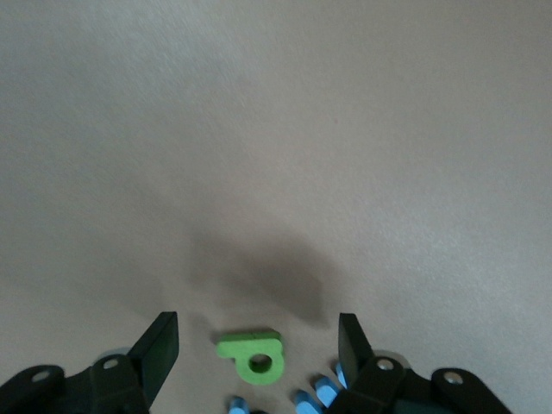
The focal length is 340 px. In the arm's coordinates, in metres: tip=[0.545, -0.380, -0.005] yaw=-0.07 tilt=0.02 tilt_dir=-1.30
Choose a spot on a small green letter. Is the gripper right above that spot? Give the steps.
Small green letter: at (257, 353)
Where the gripper would land: (257, 337)
Offset right in the image: about -0.001 m
Offset up in the image: about -0.006 m
Image right, in the arm's axes = (cos(yaw), sin(yaw)) = (cos(-0.07), sin(-0.07)) = (0.998, -0.070)
Image up, in the arm's axes = (-sin(yaw), cos(yaw)) = (0.070, 0.998)
Move = offset right * image right + offset up * image up = -0.001 * (0.998, -0.070) + (-0.006) * (0.070, 0.998) = (-0.001, -0.006) m
New position = tip + move = (0.545, -0.380) + (-0.001, -0.006) = (0.544, -0.386) m
Distance to move = sqrt((-0.001)^2 + (-0.006)^2) = 0.006 m
Lined up (within 0.02 m)? 0.006 < 0.02, so yes
